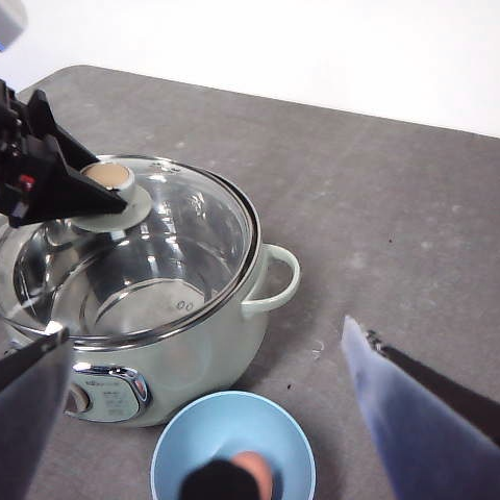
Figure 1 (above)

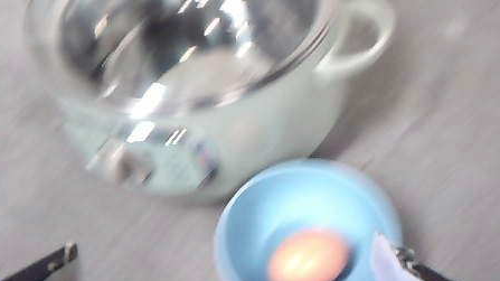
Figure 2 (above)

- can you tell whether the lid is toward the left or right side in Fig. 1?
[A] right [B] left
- [B] left
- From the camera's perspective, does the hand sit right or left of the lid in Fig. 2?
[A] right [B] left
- [A] right
